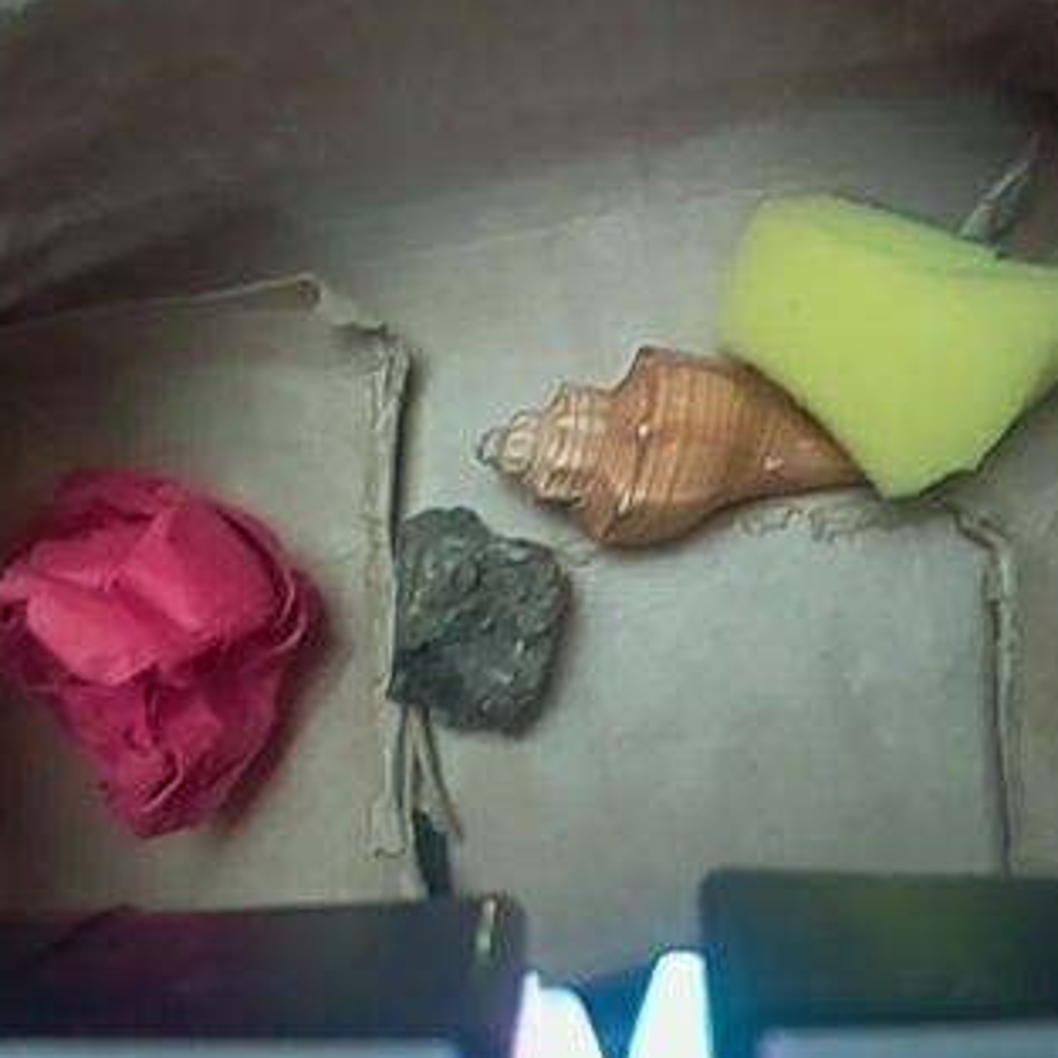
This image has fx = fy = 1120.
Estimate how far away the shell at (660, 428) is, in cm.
19.2
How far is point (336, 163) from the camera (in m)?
0.211
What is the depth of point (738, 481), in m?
0.192
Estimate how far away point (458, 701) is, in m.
0.191
